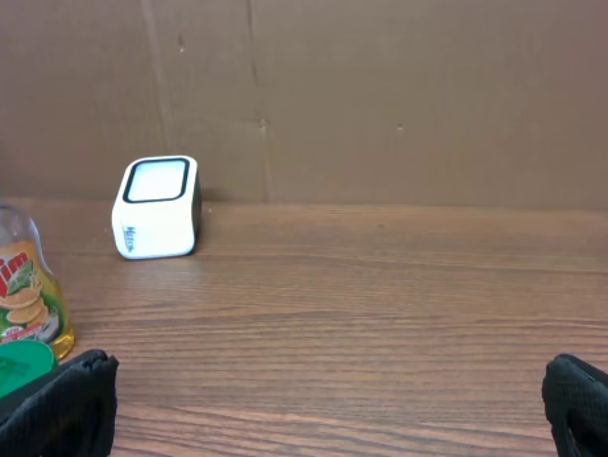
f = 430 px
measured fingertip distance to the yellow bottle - 32.2 cm
